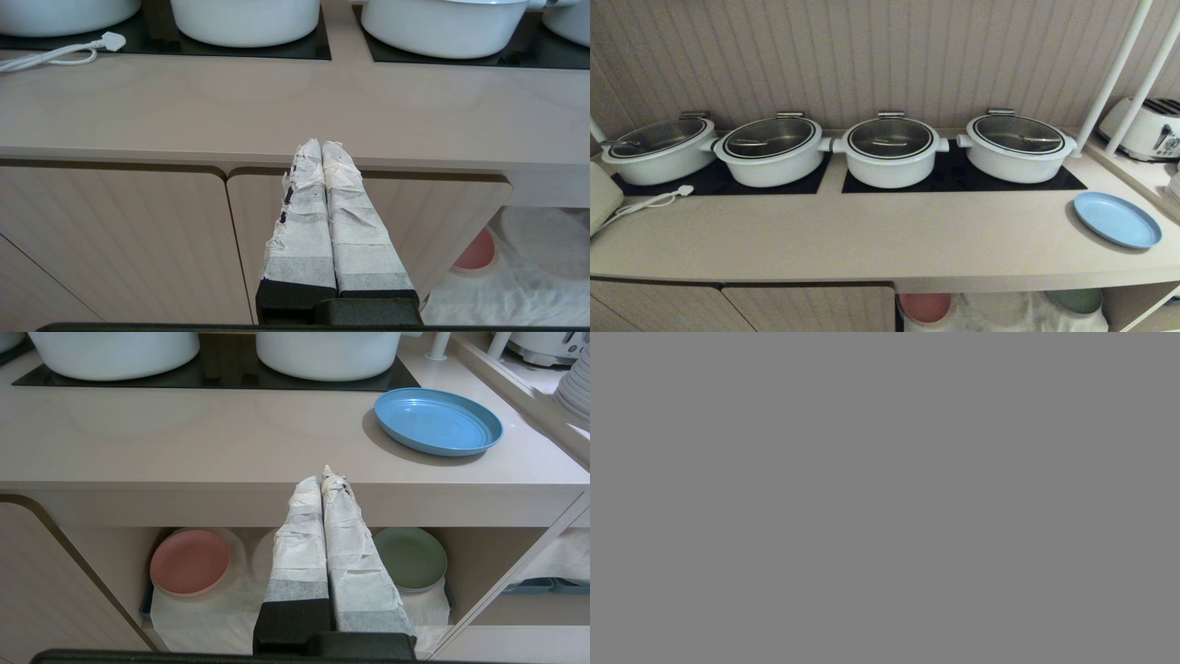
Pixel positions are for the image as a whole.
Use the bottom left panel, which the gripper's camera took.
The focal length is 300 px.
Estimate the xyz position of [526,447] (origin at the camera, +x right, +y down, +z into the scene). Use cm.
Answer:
(35.0, -8.0, 44.9)

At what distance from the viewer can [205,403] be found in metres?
0.512

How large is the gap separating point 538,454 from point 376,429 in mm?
240

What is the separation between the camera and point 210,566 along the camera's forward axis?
29.36 inches

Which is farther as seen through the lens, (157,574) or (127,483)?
(157,574)

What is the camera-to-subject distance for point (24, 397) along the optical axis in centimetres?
50.4

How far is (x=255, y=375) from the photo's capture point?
591 millimetres

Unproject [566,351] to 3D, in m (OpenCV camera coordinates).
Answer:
(0.608, -0.333, 0.668)

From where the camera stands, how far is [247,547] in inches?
31.64

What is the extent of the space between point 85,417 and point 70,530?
18.0 centimetres

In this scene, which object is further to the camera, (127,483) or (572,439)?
(572,439)

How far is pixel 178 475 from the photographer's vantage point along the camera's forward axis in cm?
37.8

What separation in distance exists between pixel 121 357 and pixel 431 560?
31.84 inches

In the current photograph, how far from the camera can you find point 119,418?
1.542ft

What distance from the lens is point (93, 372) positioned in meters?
0.543

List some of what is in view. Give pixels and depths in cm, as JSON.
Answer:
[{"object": "counter", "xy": [184, 448], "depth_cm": 42.1}, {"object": "white cloth", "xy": [207, 618], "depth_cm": 69.3}, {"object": "green plate", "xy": [410, 556], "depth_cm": 76.8}, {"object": "pink plate", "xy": [189, 562], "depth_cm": 75.4}]

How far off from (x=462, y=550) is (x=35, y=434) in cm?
85.1

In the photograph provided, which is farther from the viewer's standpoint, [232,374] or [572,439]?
[232,374]
